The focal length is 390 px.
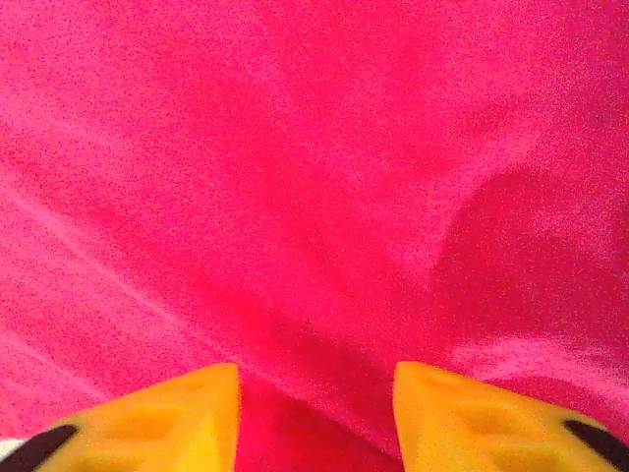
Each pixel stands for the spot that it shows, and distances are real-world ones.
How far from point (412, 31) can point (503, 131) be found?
0.031 meters

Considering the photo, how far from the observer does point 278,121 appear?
107 millimetres

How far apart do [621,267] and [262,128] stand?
96 millimetres

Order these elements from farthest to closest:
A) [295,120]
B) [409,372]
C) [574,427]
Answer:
[295,120], [409,372], [574,427]

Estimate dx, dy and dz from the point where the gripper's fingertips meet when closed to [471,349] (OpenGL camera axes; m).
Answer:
(0.046, 0.002, -0.020)

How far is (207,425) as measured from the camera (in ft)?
0.227

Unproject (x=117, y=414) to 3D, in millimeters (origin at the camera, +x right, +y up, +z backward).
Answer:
(-34, -31, -68)

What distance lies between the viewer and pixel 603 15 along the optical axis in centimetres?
7.3

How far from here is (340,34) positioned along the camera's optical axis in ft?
0.304

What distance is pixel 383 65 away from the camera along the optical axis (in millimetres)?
92

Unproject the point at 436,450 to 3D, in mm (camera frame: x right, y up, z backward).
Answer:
(21, -36, -64)

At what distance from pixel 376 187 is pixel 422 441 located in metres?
0.062

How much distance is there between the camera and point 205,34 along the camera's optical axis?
104 mm

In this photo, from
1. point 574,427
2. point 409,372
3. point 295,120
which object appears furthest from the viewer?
point 295,120

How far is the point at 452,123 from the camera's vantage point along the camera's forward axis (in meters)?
0.091

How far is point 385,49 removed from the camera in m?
0.090

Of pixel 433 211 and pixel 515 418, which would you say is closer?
pixel 515 418

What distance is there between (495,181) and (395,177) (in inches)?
0.96

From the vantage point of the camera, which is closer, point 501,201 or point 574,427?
point 574,427

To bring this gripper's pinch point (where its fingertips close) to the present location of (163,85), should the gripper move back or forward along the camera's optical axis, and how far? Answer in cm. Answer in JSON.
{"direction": "forward", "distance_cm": 2.3}

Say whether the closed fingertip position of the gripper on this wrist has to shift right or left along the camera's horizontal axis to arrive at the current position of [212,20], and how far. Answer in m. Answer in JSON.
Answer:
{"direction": "left", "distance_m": 0.027}

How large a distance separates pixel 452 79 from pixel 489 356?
0.254 ft

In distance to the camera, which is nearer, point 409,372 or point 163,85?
point 409,372

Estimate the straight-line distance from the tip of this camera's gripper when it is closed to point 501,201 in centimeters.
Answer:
6.3

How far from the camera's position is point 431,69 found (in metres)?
0.088

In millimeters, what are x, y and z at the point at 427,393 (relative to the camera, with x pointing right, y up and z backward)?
(22, -30, -73)
